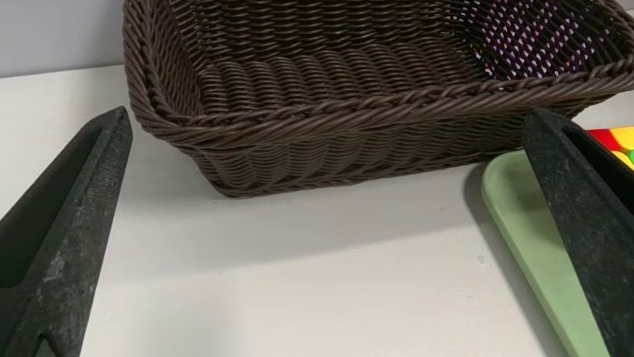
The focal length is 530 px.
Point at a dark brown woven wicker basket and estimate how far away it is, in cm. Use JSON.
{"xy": [351, 48], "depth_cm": 44.0}
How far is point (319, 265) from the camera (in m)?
0.313
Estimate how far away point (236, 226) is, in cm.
33.2
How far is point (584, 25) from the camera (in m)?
0.335
